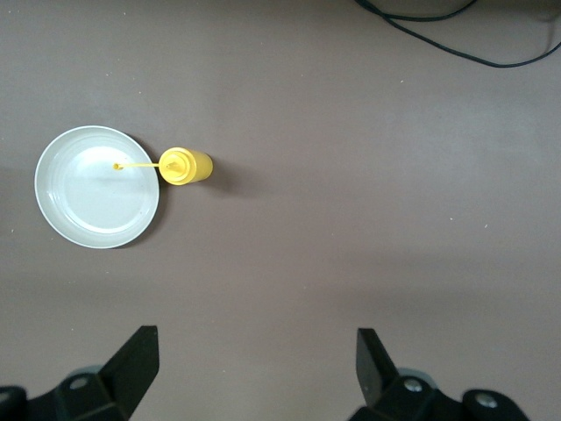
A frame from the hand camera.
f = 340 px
Not the pixel distance, the real one: how far is pixel column 241, row 79 from pixel column 74, row 365 (centimetres)?
=> 58.4
Pixel column 163, row 205 is how far from the camera (centimetres)?
=> 57.4
Estimate how far from the lens pixel column 74, row 365 is. Give it in centimetres.
=> 60.5
distance from camera to pixel column 241, row 79 (centimetres)?
=> 55.2
